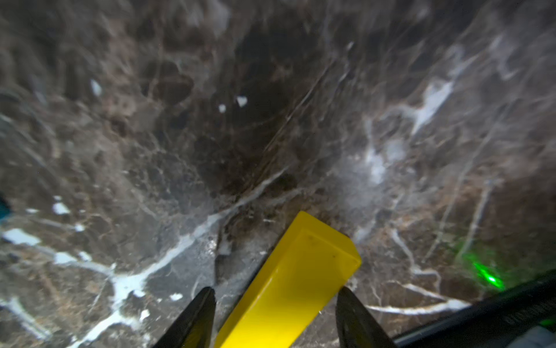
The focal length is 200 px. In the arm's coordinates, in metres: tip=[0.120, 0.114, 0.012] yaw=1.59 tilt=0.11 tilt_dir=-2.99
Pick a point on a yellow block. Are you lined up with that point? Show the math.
Yellow block: pixel (313, 260)
Going straight down, the gripper lands at: (276, 289)
Error right in the picture ≈ 0.014 m
Error up in the picture ≈ 0.025 m
Picture right, in the arm's axes = (cos(yaw), sin(yaw)) = (cos(1.59), sin(1.59)) = (-0.019, 1.000)
Picture up, in the arm's axes = (-sin(yaw), cos(yaw)) = (-1.000, -0.019)
Move = error right × picture right + error up × picture up = 0.014 × (-0.019, 1.000) + 0.025 × (-1.000, -0.019) = (-0.025, 0.014) m
New position = tip + move = (0.120, 0.114) + (-0.025, 0.014) = (0.095, 0.128) m
Distance to move = √((-0.025)² + 0.014²) = 0.029 m
Lined up (within 0.02 m)? 0.029 ≥ 0.02, so no
